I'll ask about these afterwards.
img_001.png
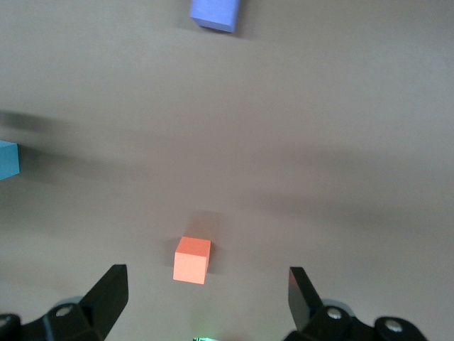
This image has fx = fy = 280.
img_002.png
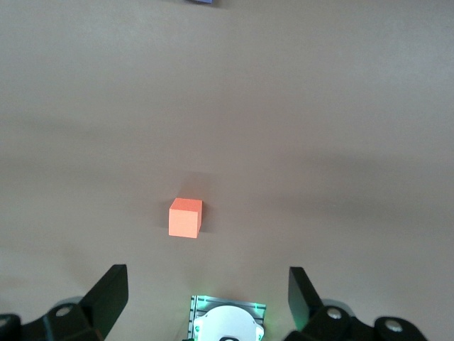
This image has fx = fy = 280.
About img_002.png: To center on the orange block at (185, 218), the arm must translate left.
